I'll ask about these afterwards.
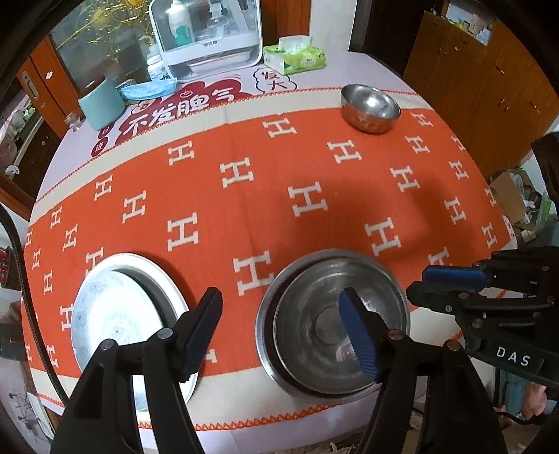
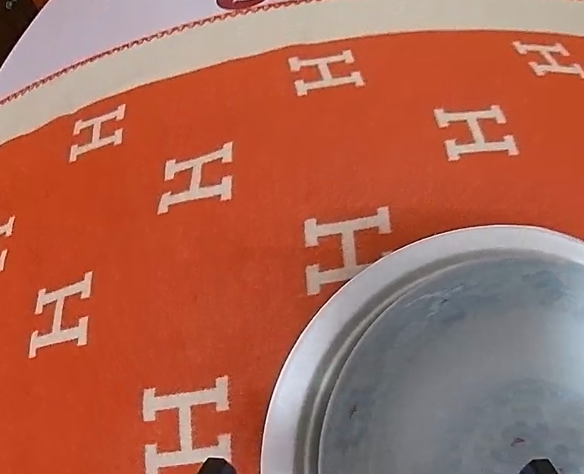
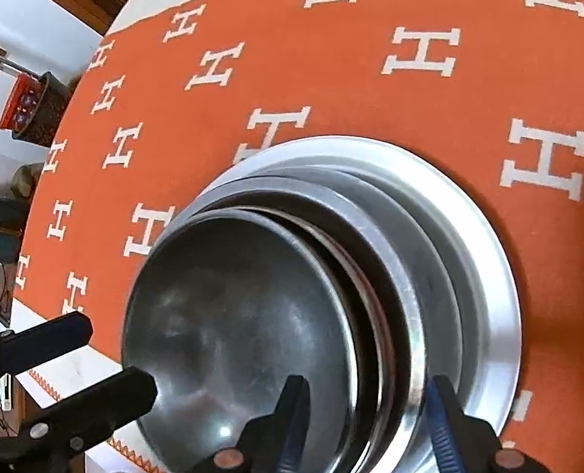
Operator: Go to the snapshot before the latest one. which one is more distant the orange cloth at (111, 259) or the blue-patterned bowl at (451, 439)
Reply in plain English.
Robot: The orange cloth is the farther one.
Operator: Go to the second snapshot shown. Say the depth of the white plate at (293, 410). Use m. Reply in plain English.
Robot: Depth: 0.185 m.
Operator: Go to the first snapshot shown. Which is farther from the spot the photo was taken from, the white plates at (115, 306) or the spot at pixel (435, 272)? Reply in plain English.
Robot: The white plates at (115, 306), by depth.
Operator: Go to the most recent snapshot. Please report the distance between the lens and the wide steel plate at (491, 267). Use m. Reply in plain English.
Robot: Close to 0.157 m.
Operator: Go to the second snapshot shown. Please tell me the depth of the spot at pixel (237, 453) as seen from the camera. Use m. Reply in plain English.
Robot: It's 0.196 m away.
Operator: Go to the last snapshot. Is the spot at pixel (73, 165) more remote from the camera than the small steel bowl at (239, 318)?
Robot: yes
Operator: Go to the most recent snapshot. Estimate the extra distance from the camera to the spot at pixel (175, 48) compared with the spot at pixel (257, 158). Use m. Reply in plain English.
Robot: About 0.114 m.
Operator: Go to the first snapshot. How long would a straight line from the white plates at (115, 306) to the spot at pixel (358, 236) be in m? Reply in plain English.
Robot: That's roughly 0.332 m.
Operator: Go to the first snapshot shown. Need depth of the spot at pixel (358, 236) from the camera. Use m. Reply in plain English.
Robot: I'd say 0.262 m.
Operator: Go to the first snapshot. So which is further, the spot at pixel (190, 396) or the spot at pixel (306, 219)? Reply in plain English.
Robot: The spot at pixel (306, 219), by depth.
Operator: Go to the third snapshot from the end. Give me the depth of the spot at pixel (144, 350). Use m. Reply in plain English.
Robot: Its depth is about 0.061 m.
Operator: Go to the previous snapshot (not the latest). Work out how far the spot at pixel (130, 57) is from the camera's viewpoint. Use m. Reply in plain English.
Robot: Its depth is about 0.383 m.
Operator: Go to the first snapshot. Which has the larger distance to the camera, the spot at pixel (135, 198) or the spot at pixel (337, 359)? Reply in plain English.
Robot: The spot at pixel (135, 198), by depth.
